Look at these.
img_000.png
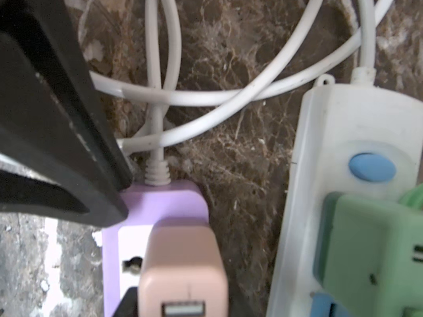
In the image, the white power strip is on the right.
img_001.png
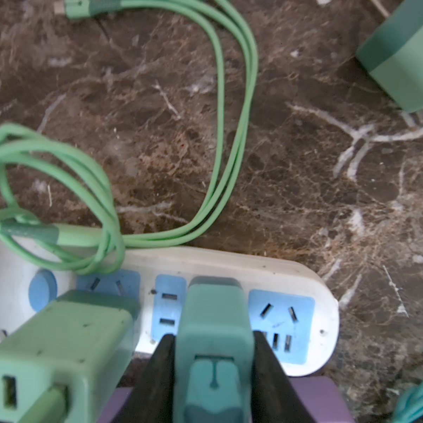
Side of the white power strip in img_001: right.
